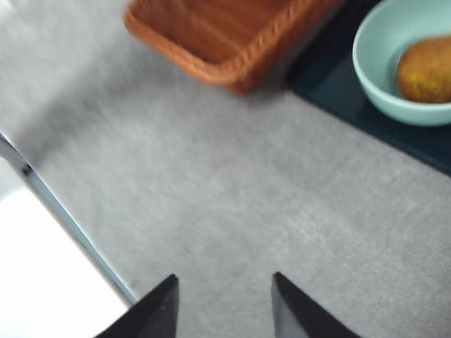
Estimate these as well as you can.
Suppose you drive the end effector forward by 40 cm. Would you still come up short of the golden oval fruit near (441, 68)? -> no
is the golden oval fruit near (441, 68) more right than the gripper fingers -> yes
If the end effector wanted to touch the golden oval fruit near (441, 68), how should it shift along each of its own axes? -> 16.4 cm right / 6.1 cm up / 19.3 cm forward
